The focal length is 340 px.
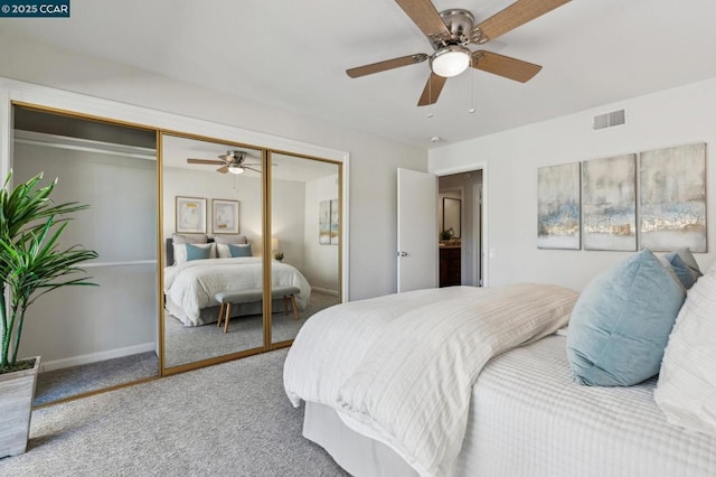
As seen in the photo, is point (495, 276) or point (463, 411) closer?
point (463, 411)

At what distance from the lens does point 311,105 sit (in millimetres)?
3393

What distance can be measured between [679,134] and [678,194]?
513 millimetres

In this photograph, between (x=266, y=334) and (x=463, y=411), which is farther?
(x=266, y=334)

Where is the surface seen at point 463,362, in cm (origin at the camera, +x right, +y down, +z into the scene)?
(37, 44, 119)

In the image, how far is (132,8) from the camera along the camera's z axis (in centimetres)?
197

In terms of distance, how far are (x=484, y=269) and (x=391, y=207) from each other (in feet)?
4.69

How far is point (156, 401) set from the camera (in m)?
2.34

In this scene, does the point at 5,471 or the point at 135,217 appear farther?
the point at 135,217

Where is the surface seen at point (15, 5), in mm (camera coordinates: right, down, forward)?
(-2028, -1380, 1981)

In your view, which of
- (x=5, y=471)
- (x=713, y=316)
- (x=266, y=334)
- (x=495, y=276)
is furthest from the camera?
(x=495, y=276)

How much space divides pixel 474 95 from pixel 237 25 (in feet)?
6.88

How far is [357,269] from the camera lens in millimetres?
4102

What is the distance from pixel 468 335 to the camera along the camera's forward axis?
4.18 feet

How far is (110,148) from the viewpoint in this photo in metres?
3.00

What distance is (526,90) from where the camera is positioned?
298 centimetres

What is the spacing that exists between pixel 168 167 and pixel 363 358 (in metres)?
2.42

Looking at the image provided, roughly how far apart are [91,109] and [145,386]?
2.11 meters

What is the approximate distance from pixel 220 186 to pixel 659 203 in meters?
3.96

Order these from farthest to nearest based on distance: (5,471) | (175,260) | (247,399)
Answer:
(175,260), (247,399), (5,471)

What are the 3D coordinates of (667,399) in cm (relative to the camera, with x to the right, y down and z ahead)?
(81, 42, 87)

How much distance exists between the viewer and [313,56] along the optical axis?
97.2 inches

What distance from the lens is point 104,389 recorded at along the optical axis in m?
2.51
